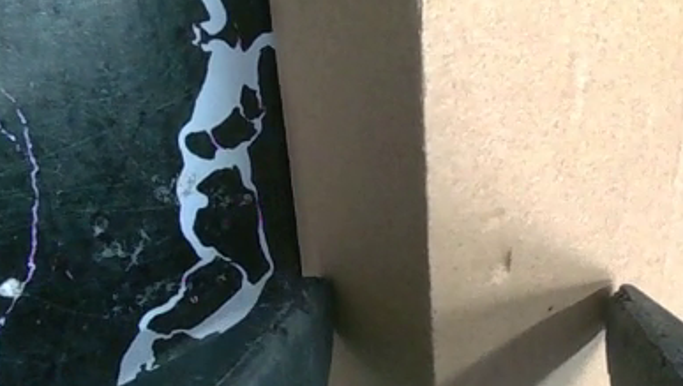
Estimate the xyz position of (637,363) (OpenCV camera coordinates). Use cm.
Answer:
(4.7, 2.7, 11.4)

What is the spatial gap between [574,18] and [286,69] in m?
0.051

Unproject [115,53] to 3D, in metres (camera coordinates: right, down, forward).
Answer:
(-0.035, -0.022, 0.130)

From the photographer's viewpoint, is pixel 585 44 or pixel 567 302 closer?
pixel 585 44

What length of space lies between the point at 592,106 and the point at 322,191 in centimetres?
5.0

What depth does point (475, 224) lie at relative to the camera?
116 millimetres

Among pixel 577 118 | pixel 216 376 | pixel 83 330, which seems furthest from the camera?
pixel 83 330

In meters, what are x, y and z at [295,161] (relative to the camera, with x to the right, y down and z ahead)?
(-0.008, -0.006, 0.146)

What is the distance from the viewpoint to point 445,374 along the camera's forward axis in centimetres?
12.4

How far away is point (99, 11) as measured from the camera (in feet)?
0.416

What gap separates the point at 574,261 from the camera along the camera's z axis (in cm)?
13.1

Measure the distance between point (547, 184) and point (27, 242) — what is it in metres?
0.084

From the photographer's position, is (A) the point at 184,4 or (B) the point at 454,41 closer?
(B) the point at 454,41

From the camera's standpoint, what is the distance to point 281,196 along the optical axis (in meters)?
0.157

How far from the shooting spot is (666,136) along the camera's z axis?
135mm

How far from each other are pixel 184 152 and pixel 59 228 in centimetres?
2.4

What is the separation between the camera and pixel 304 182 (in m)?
0.145

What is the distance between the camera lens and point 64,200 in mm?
133

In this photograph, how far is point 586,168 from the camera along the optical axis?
12.5cm

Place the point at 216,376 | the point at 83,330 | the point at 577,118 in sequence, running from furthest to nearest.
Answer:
1. the point at 83,330
2. the point at 577,118
3. the point at 216,376

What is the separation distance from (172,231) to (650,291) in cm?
9.4

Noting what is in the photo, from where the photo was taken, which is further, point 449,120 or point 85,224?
point 85,224
